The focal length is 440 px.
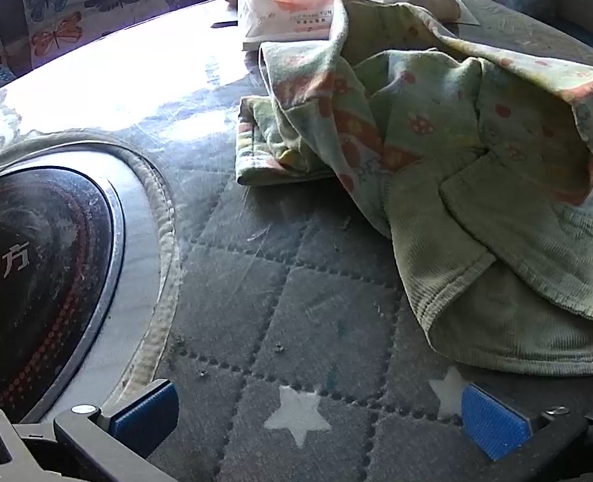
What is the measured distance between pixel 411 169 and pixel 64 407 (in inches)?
7.60

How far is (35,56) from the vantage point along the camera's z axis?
1.348 metres

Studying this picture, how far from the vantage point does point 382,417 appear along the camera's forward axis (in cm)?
15.2

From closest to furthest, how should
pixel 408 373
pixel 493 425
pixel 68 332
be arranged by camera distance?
pixel 493 425, pixel 408 373, pixel 68 332

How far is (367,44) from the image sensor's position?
0.301 meters

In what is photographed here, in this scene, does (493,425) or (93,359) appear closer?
(493,425)

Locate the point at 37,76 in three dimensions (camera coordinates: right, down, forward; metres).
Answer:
(-0.305, -0.198, 0.427)

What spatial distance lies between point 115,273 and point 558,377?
0.216 m

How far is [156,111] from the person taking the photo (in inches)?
12.53

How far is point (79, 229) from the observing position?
9.55 inches

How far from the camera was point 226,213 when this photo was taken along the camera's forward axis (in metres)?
0.232

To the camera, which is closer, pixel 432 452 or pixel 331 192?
pixel 432 452

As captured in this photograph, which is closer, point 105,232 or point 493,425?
point 493,425

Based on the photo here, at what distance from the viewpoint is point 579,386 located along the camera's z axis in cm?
14.8

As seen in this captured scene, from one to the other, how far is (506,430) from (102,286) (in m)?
0.193

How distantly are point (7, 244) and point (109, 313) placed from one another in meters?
0.112

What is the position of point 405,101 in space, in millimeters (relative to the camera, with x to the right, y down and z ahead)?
(52, -69, 203)

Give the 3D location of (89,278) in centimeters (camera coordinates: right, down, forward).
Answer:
(-11.1, 1.8, 21.6)

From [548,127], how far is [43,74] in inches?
19.75

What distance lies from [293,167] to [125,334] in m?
0.121

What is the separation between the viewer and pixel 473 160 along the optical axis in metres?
0.218

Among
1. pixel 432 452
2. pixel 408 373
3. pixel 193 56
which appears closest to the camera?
pixel 432 452

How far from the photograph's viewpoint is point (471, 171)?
0.211 m
